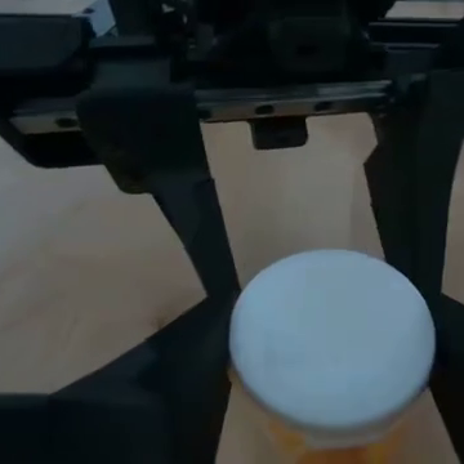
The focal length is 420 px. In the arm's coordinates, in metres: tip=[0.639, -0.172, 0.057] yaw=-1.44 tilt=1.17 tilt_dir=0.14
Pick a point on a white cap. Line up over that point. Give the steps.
White cap: pixel (246, 328)
Spot straight below the gripper: (327, 308)
Error right in the image ≈ -0.018 m
Error up in the image ≈ -0.015 m
Image right, in the arm's axes = (cos(yaw), sin(yaw)) = (cos(-1.44), sin(-1.44)) = (0.130, -0.991)
Image up, in the arm's axes = (-sin(yaw), cos(yaw)) = (0.991, 0.130)
Move = error right · image right + error up · image up = -0.018 · (0.130, -0.991) + (-0.015) · (0.991, 0.130) = (-0.017, 0.016) m
Goal = tip + move = (0.639, -0.172) + (-0.017, 0.016) = (0.622, -0.156) m
Length of the move = √((-0.017)² + 0.016²) = 0.023 m
Already lined up (within 0.02 m)? 0.023 ≥ 0.02, so no
